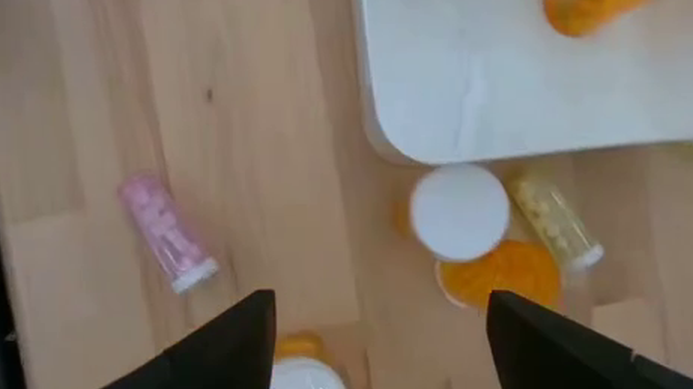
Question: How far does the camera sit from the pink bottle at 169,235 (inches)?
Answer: 10.1 inches.

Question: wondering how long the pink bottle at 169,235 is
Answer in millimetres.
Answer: 66 millimetres.

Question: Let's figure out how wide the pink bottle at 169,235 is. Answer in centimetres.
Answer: 2.1 centimetres.

